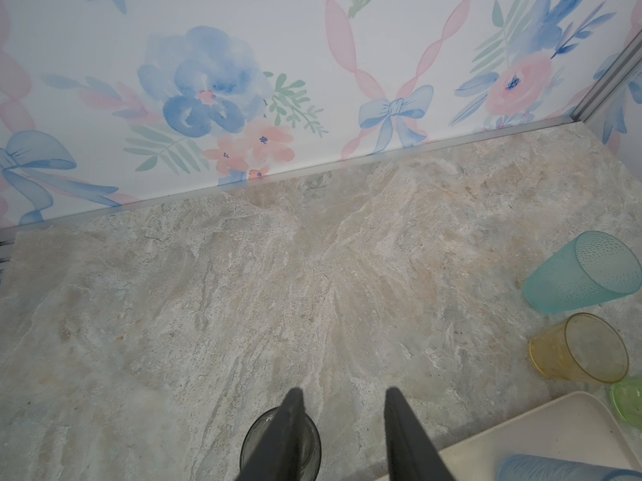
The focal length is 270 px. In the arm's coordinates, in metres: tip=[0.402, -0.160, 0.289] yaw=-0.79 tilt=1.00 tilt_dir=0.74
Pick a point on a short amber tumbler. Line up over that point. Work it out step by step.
Short amber tumbler: at (579, 354)
Spot straight below the gripper: (333, 409)
Gap right in the picture ~ 0.294 m
Gap up in the picture ~ 0.054 m
Picture right, in the arm's axes = (cos(yaw), sin(yaw)) = (cos(-0.79), sin(-0.79)) = (0.704, -0.710)
Picture up, in the arm's axes = (-sin(yaw), cos(yaw)) = (0.710, 0.704)
Move = gap right * picture right + gap up * picture up = 0.294 * (0.704, -0.710) + 0.054 * (0.710, 0.704) = (0.245, -0.171) m
Goal = tip + move = (0.402, -0.160) + (0.245, -0.171) = (0.647, -0.331) m
Length of the move = sqrt(0.245**2 + (-0.171)**2) = 0.299 m
Already lined up (within 0.02 m)? 0.299 >= 0.02, so no
